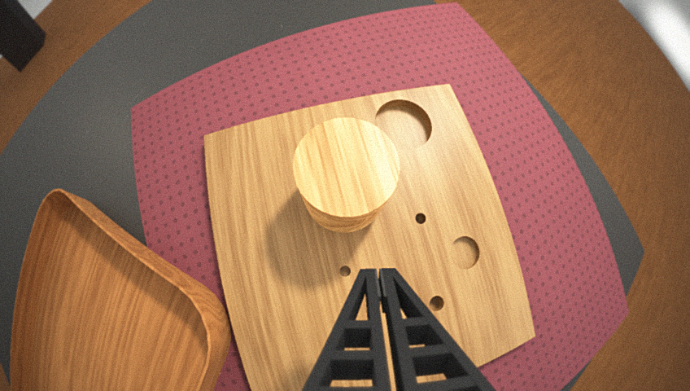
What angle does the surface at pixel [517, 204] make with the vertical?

approximately 90°

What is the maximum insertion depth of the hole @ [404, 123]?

approximately 0.009 metres

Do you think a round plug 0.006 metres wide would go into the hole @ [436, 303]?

yes

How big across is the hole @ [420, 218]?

approximately 0.007 metres

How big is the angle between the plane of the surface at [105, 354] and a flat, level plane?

approximately 0°

